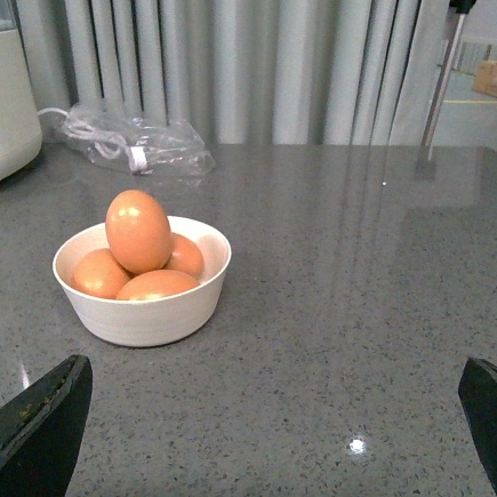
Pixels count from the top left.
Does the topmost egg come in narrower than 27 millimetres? no
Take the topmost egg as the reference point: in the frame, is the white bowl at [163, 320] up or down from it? down
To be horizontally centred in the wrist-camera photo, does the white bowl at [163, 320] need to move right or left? right
